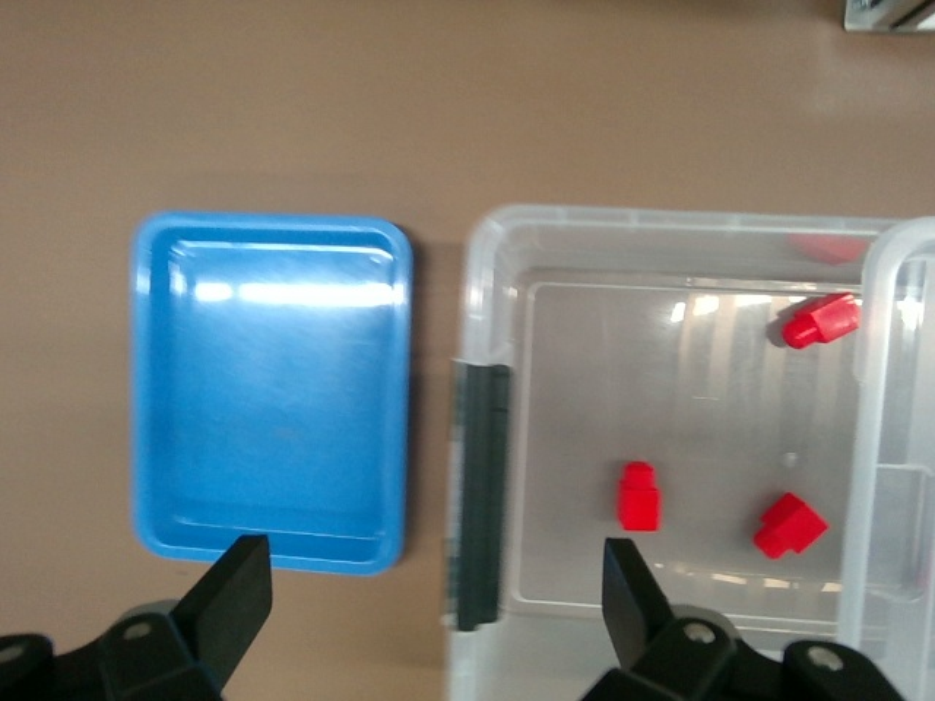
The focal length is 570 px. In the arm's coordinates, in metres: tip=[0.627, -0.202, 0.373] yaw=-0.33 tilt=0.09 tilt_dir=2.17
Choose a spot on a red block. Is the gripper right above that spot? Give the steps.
Red block: at (639, 495)
Spot straight below the gripper: (479, 441)
Offset right in the image ≈ 0.131 m
Offset up in the image ≈ -0.074 m
Image right, in the arm's axes = (cos(yaw), sin(yaw)) = (cos(-0.33), sin(-0.33)) = (0.946, -0.324)
Image up, in the arm's axes = (-sin(yaw), cos(yaw)) = (0.324, 0.946)
Move = offset right * image right + offset up * image up = 0.131 * (0.946, -0.324) + (-0.074) * (0.324, 0.946) = (0.100, -0.112) m
New position = tip + move = (0.627, -0.202) + (0.100, -0.112) = (0.727, -0.314) m
Distance to move = sqrt(0.100^2 + (-0.112)^2) = 0.150 m
Lined up (within 0.02 m)? 0.150 >= 0.02, so no
